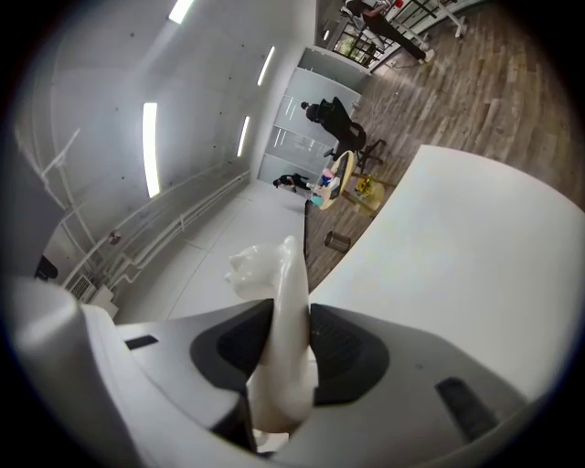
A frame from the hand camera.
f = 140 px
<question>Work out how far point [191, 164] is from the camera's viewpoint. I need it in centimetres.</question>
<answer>Point [191, 164] sits about 303.7 centimetres away.</answer>
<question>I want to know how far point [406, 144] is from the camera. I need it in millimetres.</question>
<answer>Point [406, 144] sits about 1199 millimetres away.</answer>
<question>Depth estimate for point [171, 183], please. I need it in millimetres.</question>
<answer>It's 2595 millimetres away.</answer>
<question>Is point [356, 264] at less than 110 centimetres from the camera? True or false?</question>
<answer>true</answer>
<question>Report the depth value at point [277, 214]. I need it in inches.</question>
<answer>Estimated at 177.4 inches.</answer>
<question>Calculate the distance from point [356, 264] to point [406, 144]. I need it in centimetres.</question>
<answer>The distance is about 178.4 centimetres.</answer>
